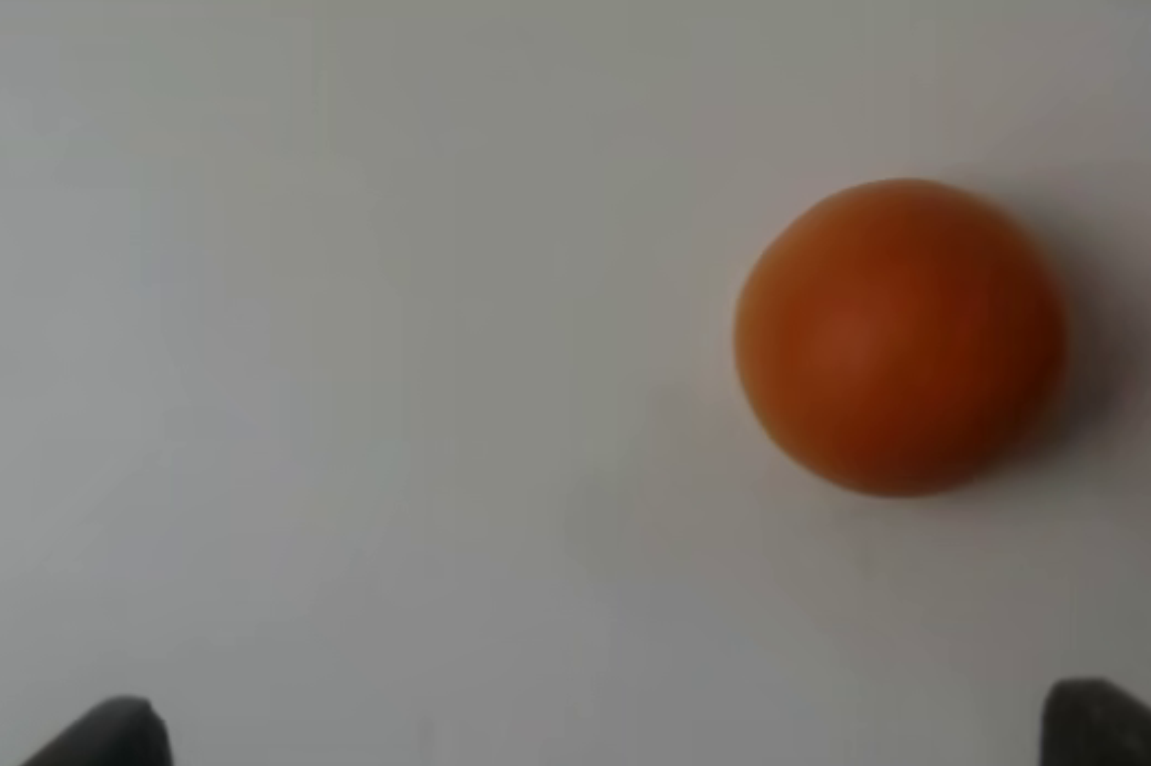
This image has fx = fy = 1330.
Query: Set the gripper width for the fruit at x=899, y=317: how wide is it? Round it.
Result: 0.07 m
